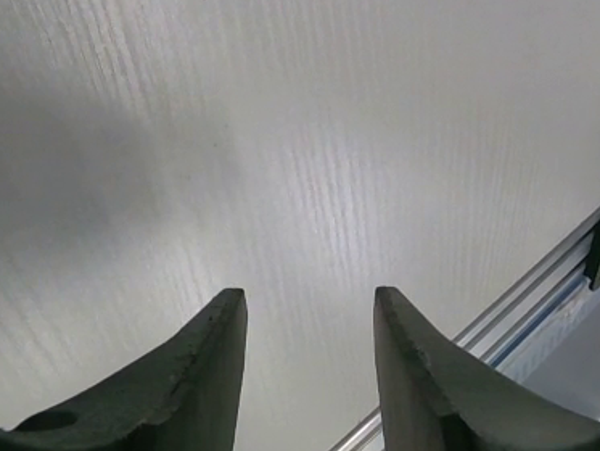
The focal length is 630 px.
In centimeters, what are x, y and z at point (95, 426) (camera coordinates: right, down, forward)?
(-2.4, 2.3, 7.3)

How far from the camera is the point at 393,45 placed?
0.648 ft

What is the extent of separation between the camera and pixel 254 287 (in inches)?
8.13

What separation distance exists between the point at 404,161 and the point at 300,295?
0.206 ft

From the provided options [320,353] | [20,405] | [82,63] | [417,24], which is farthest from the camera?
[320,353]

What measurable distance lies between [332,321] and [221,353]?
14.2cm

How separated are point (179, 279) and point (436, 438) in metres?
0.118

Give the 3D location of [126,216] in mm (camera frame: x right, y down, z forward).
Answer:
(-44, -2, 158)

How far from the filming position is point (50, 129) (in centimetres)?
13.4

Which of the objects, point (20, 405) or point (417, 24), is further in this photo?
point (417, 24)

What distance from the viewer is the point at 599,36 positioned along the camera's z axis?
0.295m

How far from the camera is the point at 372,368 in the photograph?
0.294 meters

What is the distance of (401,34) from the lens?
0.198 m

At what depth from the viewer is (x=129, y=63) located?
0.457 ft

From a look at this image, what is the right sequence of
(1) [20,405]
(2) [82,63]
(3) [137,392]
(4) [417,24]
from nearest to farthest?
(3) [137,392], (2) [82,63], (1) [20,405], (4) [417,24]

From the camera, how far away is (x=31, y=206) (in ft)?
0.458

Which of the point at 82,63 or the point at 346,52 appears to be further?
the point at 346,52

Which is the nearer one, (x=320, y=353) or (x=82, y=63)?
(x=82, y=63)

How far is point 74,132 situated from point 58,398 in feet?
0.248

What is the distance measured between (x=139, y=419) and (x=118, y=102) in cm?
8.6

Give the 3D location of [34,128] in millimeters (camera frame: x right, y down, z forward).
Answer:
(-56, -20, 131)

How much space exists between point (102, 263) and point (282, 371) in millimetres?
103

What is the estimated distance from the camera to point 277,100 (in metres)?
0.175
